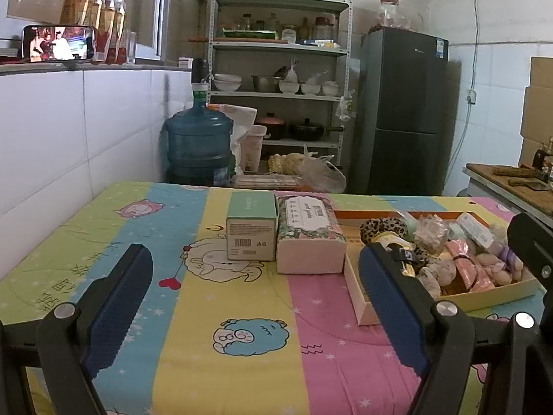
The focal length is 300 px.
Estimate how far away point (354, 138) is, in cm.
237.7
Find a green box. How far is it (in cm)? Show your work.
Location: (251, 223)
Edges: (226, 224), (276, 226)
Size in pixels = √((276 − 226)² + (226 − 224)²) = 50 px
Real size ≈ 6.4 cm
Depth = focal length × real size / size in pixels = 300 × 6.4 / 50 = 38.4 cm
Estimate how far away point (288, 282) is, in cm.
35.4
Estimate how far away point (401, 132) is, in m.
1.990
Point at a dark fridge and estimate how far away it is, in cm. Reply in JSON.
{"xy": [399, 123], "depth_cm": 197.4}
